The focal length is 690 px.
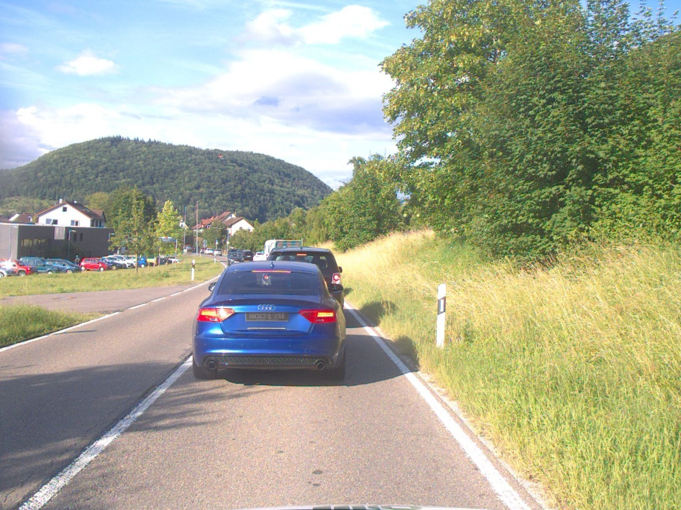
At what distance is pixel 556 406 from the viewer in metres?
6.12

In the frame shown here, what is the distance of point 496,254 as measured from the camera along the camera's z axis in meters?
22.5

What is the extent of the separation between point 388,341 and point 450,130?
45.2 ft

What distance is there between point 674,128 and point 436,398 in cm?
1250

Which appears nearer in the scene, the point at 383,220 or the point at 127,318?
the point at 127,318

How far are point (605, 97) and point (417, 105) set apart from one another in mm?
8888

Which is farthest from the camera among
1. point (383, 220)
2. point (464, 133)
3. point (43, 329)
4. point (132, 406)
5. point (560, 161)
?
point (383, 220)

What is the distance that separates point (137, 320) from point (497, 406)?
10538 millimetres

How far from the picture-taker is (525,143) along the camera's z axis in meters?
18.8

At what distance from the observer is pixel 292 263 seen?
8867 mm

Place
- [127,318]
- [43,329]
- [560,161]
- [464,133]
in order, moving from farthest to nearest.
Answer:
[464,133], [560,161], [127,318], [43,329]

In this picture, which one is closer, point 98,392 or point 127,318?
point 98,392

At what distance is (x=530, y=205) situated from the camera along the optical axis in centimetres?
1867

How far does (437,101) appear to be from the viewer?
2292 cm

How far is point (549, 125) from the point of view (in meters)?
18.1

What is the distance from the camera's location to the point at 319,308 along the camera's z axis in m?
7.60

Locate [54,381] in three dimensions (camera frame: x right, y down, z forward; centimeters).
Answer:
(-330, 139, 788)

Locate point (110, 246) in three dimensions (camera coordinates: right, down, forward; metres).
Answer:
(-19.66, -0.69, 58.39)

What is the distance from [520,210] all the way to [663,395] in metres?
12.3

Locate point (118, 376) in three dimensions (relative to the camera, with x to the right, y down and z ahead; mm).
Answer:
(-2702, 1410, 8343)

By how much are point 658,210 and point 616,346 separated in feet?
32.8

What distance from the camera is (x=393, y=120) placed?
1100 inches

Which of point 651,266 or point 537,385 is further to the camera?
point 651,266
